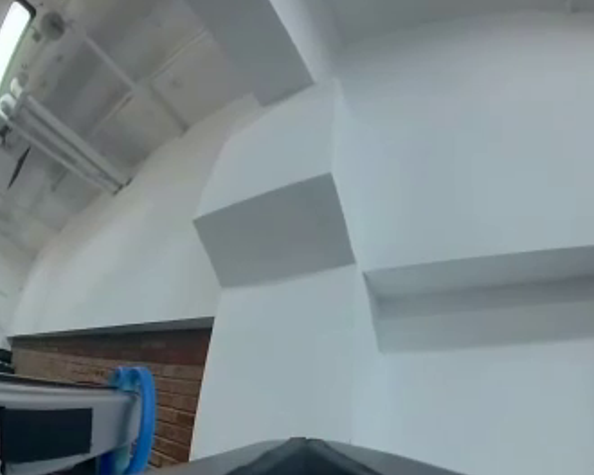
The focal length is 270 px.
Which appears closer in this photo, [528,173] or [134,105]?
[528,173]

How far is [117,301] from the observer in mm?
1192

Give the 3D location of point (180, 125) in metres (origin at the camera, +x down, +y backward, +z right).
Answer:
(-0.946, -2.174, -0.941)

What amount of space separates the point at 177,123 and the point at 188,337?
185.5 centimetres

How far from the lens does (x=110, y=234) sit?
1.799 metres

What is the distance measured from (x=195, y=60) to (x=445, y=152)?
1813 millimetres

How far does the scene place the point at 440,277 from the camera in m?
0.565

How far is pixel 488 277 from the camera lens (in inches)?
21.08

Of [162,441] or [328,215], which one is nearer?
[328,215]

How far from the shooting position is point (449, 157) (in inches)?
26.81

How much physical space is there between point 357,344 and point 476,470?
14.80 inches

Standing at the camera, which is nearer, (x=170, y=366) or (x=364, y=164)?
(x=364, y=164)

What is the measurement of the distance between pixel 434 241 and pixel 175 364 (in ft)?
3.298

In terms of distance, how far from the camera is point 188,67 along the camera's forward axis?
1794 mm

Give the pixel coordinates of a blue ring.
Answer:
(146, 414)

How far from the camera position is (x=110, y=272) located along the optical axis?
4.703 ft

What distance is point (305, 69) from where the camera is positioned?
875mm

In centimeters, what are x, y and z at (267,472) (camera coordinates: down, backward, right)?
(7.6, -6.8, -1.1)
